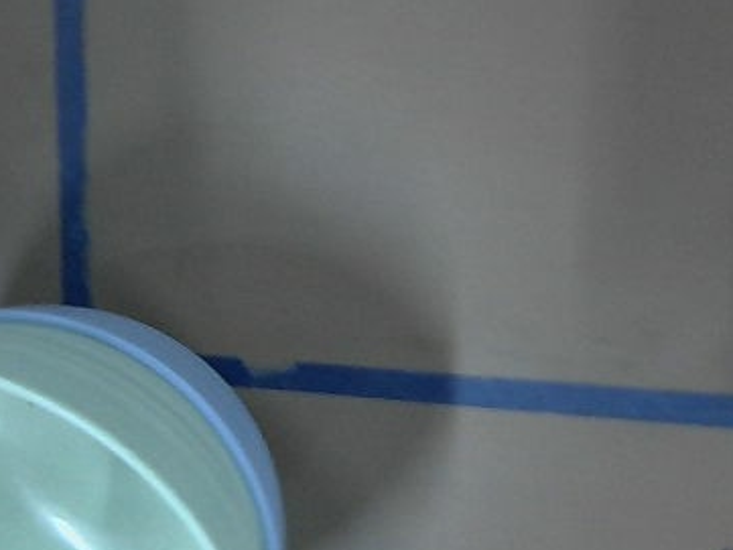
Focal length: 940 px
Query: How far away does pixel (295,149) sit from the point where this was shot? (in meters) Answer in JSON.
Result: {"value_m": 0.272}
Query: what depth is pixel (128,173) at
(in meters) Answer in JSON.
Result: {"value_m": 0.282}
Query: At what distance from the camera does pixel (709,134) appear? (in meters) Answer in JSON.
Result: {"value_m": 0.250}
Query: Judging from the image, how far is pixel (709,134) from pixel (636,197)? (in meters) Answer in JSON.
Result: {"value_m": 0.025}
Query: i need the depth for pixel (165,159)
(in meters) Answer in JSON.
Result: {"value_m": 0.279}
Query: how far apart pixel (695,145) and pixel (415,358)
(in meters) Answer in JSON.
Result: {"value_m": 0.098}
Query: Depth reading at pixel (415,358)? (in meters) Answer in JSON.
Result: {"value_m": 0.280}
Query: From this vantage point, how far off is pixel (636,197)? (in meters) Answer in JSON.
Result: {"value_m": 0.258}
